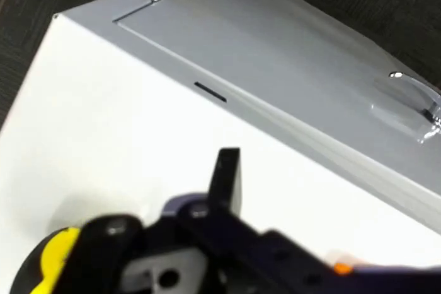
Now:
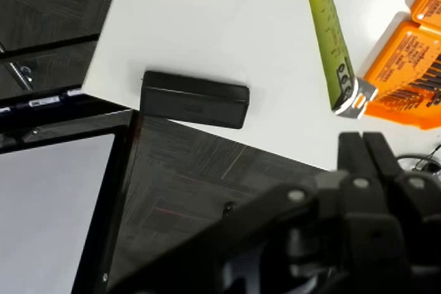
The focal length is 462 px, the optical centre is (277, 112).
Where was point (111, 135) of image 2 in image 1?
out of view
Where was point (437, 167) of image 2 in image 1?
out of view
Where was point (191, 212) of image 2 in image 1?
out of view
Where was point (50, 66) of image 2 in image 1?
out of view
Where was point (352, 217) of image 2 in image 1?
on the gripper
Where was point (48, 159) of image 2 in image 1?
out of view
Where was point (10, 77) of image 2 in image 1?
out of view
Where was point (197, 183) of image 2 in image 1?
out of view
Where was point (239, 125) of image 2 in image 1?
out of view
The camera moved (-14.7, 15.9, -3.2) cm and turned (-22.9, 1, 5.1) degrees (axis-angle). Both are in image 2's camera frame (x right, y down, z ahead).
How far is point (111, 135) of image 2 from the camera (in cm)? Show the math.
In image 1: out of view, so can't triangulate
Depth ~ 108.3 cm
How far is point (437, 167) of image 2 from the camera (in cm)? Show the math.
In image 1: out of view, so can't triangulate
Depth ~ 67.3 cm
